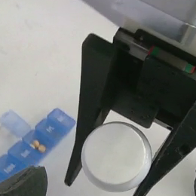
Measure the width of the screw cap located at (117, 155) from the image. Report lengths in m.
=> Roughly 0.046 m
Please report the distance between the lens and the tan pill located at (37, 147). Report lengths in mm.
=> Roughly 422 mm
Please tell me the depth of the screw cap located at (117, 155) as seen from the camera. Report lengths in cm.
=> Roughly 19.2 cm
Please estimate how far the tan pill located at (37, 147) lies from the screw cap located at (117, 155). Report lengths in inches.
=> Roughly 10.1 in
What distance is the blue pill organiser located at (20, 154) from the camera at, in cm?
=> Roughly 39.0 cm
